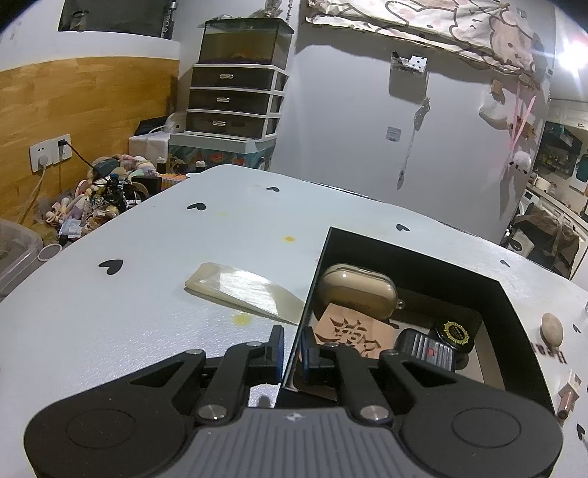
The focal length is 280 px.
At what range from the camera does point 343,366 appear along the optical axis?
84 millimetres

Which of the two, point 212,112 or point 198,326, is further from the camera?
point 212,112

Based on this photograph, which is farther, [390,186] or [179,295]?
[390,186]

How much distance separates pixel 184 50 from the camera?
906 mm

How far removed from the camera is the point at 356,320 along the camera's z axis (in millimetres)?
224

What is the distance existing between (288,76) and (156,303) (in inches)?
42.32

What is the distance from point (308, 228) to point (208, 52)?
0.905 metres

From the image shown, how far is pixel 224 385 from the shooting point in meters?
0.071

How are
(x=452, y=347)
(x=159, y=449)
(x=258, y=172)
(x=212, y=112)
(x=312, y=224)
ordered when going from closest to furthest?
(x=159, y=449) → (x=452, y=347) → (x=312, y=224) → (x=258, y=172) → (x=212, y=112)

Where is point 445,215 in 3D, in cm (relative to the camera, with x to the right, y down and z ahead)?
(66.4, -23.3, 104.8)

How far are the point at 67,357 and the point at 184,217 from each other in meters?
0.253

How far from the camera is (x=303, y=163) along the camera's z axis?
43.67 inches

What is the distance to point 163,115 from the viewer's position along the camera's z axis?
1.023m

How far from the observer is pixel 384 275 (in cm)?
25.2

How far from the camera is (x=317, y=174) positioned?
1117 millimetres

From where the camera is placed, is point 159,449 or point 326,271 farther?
point 326,271

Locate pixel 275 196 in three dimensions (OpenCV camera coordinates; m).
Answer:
(-0.031, -0.129, 0.477)

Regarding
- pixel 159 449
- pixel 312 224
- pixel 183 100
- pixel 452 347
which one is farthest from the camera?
pixel 183 100

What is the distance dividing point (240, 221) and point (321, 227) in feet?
0.396

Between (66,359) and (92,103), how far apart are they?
0.961 meters

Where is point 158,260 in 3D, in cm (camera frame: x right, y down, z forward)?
(-14.6, -0.9, 27.3)

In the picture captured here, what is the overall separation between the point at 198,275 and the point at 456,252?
0.432 meters

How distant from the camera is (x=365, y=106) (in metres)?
0.921
